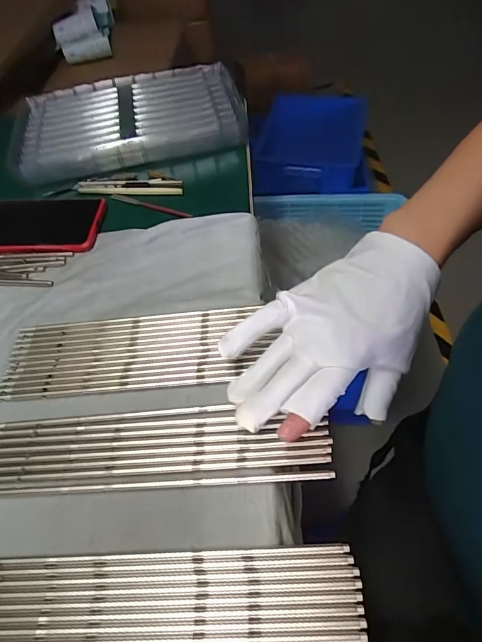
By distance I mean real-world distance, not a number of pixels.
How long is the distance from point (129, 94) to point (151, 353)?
15.17 inches

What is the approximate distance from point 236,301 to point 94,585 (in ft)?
0.75

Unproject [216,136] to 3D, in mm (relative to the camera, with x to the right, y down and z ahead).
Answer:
(-29, -218, 497)

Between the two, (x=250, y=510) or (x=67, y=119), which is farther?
(x=67, y=119)

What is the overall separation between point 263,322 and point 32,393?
7.50 inches

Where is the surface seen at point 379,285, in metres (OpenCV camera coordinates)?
(0.094, -0.024, 0.287)

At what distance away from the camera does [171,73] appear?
57.2cm

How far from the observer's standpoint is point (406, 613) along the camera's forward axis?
333 millimetres

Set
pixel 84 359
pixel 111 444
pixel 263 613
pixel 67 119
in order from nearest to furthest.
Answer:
pixel 263 613 → pixel 111 444 → pixel 84 359 → pixel 67 119

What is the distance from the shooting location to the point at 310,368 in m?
0.28

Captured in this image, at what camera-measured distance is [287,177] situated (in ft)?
3.95

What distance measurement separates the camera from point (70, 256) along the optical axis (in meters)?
0.41

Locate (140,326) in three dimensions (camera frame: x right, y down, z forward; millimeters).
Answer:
(-86, 5, 355)

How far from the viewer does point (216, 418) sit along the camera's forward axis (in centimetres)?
30.3

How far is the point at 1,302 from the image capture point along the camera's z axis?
15.09 inches

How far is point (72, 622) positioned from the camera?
0.773 ft

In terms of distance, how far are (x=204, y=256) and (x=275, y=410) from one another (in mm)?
181

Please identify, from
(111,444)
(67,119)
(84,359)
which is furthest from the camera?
(67,119)

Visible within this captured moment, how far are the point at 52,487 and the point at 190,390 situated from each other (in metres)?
0.12

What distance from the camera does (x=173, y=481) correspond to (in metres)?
0.28

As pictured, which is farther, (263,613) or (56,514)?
(56,514)

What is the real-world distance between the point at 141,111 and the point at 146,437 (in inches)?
16.26

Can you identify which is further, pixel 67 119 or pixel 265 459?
pixel 67 119
